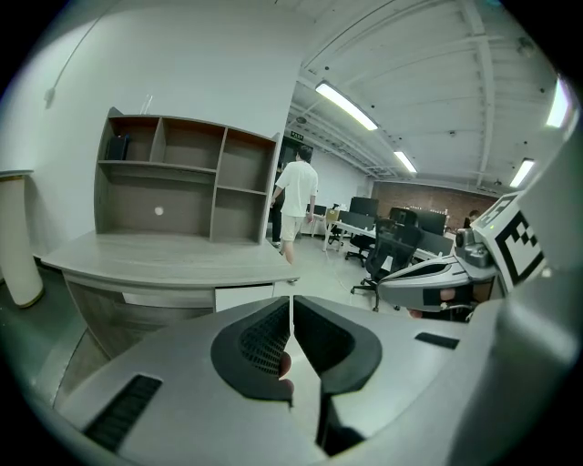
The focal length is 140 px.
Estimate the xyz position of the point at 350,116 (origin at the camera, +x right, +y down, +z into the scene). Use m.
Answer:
(1.148, -2.233, 2.096)

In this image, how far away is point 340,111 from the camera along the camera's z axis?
201.4 cm

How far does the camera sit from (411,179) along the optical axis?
3819 millimetres

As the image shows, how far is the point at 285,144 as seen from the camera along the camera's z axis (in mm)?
3301

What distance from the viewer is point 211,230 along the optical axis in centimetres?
58.3

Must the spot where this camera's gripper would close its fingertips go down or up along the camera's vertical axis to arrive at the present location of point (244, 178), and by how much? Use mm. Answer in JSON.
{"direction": "up", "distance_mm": 341}

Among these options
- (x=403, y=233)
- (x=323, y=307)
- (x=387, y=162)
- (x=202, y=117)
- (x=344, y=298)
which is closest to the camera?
(x=323, y=307)

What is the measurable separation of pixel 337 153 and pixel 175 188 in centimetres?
419.9

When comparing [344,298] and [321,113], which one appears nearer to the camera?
[344,298]

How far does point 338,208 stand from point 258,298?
2.784 m

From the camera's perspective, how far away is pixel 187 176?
555mm

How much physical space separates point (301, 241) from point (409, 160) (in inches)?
130.71

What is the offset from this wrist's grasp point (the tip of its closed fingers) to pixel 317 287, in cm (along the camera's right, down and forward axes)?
(32.3, 64.0, 152.9)

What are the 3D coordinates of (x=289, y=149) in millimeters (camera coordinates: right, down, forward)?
(-47, -2209, 3384)

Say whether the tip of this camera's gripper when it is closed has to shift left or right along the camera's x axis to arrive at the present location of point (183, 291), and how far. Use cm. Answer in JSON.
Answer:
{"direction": "left", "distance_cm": 33.4}

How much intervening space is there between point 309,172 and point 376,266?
132.0cm

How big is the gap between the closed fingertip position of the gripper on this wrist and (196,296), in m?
0.424

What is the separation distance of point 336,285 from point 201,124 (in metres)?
2.032

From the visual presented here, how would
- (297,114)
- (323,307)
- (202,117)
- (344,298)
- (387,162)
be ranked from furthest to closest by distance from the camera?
(387,162) > (297,114) > (344,298) > (202,117) > (323,307)

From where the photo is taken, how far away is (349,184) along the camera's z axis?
14.641 feet

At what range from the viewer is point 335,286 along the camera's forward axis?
171.8 cm

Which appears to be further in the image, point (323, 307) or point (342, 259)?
point (342, 259)

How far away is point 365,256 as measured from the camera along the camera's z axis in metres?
2.896

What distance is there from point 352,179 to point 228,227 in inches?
193.10

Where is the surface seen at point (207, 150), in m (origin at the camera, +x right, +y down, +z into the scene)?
(-0.416, -0.405, 0.567)

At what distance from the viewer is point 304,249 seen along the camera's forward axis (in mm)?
2894
